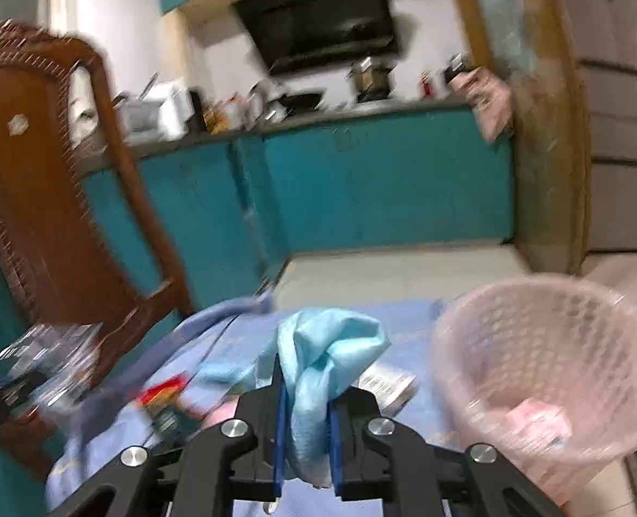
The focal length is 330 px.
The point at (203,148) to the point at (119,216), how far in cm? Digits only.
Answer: 50.6
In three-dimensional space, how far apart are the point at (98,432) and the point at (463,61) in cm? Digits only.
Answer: 216.1
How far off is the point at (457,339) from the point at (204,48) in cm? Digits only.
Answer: 249.9
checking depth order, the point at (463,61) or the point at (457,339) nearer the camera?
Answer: point at (457,339)
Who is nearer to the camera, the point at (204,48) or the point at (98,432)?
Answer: point at (98,432)
